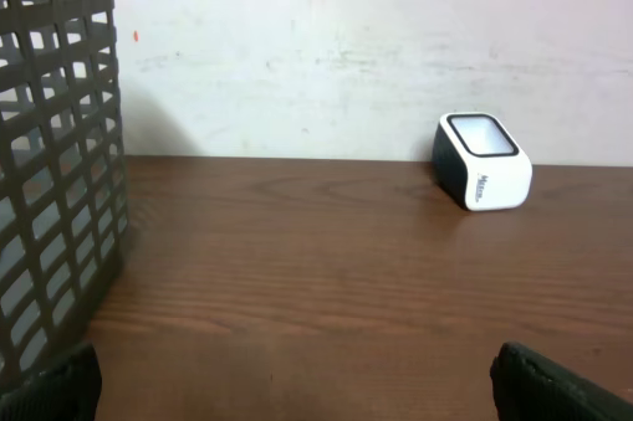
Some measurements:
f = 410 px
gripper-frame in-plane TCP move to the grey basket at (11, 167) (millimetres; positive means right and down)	-143, -8
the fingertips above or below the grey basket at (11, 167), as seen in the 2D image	below
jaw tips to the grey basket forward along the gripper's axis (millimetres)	126
